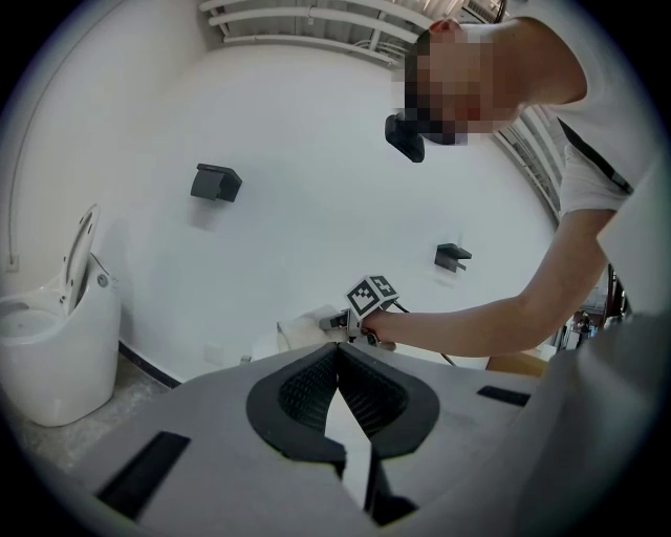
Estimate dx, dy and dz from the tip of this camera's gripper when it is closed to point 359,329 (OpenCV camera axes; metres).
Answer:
(0.045, 0.088, 0.220)

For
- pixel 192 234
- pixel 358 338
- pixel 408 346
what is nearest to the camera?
pixel 358 338

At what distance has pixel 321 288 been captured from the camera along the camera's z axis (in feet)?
2.20

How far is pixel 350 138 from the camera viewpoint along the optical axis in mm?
705

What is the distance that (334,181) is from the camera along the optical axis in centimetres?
68.7

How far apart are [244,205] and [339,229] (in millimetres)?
437

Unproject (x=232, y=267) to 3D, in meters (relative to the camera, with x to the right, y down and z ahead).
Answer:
(-0.441, 0.010, 0.608)

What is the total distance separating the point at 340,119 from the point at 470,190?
3.237 ft

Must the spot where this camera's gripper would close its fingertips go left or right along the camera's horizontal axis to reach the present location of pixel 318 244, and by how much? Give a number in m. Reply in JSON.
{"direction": "left", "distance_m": 0.080}

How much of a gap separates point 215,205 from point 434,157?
1277mm

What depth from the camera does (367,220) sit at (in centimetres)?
71.0

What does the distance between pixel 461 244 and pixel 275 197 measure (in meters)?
1.08

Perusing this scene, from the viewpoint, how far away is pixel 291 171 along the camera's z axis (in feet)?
2.15

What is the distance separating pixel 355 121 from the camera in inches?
28.10

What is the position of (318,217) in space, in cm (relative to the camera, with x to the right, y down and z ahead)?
(-7.3, -21.1, 67.2)

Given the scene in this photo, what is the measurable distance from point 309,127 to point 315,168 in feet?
0.90

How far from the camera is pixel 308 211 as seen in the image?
2.182 ft

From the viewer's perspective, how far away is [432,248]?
2.538 ft

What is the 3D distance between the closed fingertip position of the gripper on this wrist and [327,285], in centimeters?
56.7

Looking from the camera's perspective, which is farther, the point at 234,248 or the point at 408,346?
the point at 408,346

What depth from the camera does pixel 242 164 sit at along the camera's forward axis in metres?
0.61

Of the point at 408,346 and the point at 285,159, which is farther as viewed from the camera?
the point at 408,346

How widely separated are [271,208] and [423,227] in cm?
76.0

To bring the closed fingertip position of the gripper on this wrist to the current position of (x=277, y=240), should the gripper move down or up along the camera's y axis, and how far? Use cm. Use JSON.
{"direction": "up", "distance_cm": 16.0}

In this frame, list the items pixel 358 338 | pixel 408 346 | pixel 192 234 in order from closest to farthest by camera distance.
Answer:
pixel 358 338 → pixel 192 234 → pixel 408 346

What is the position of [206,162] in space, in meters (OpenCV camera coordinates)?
(-0.654, -0.527, 0.579)

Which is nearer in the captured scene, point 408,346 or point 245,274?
point 245,274
